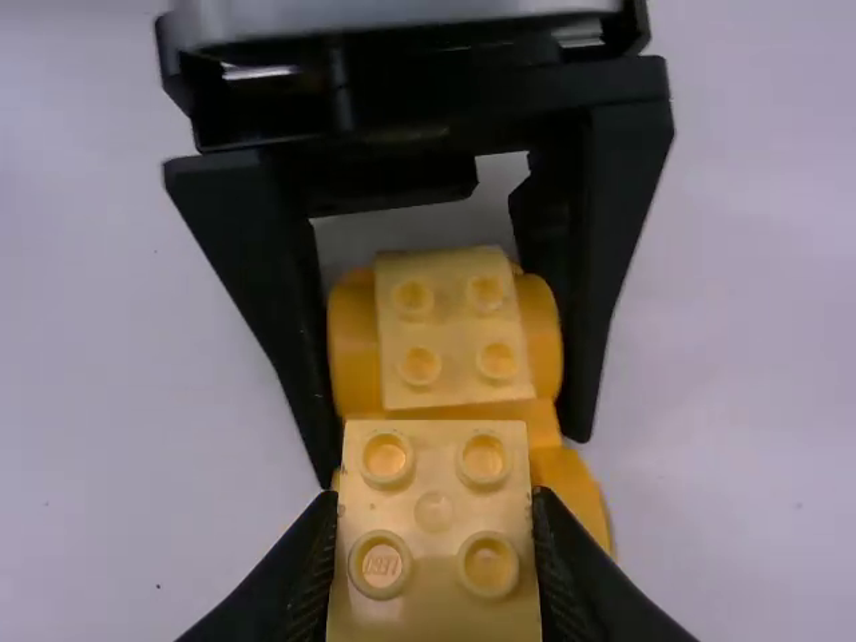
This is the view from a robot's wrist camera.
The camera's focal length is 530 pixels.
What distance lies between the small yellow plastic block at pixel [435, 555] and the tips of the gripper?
1.3 cm.

